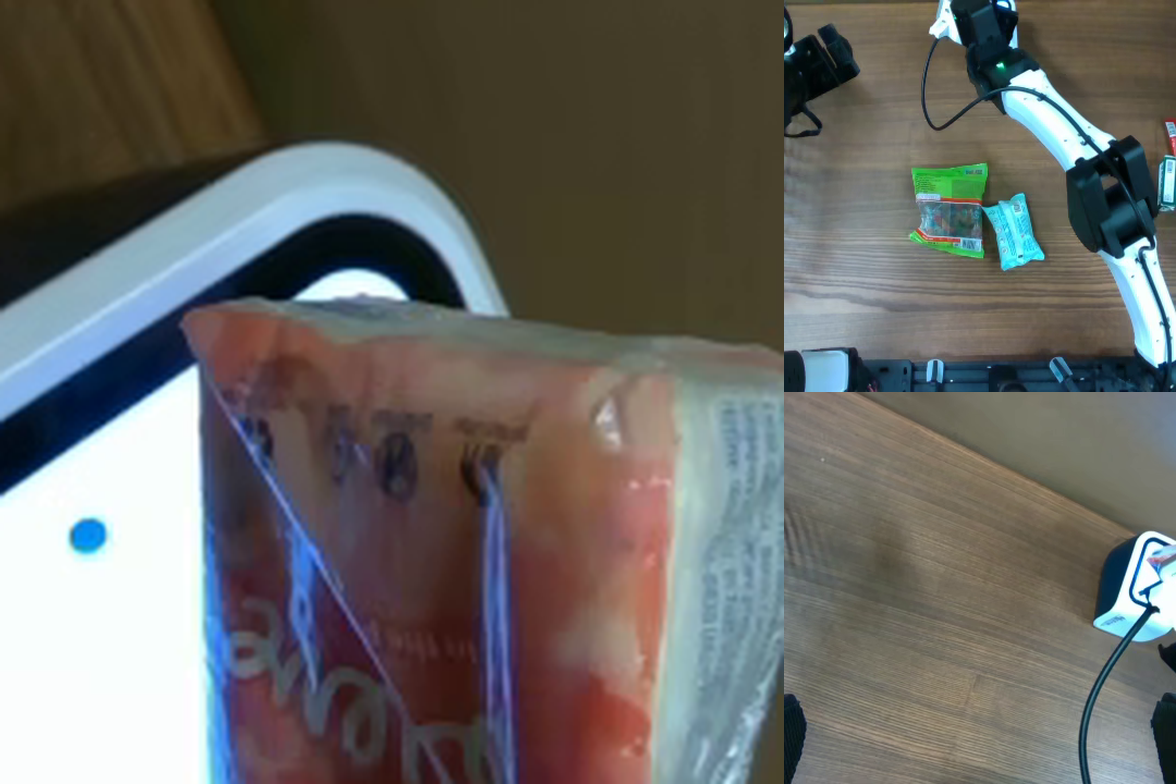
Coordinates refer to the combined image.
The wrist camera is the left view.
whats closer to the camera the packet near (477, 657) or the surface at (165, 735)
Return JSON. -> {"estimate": "packet near (477, 657)"}
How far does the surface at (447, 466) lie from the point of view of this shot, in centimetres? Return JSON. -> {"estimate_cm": 8.6}
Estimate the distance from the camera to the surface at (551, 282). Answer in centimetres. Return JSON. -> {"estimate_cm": 24.2}
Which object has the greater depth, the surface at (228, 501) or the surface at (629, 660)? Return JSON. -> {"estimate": "surface at (228, 501)"}
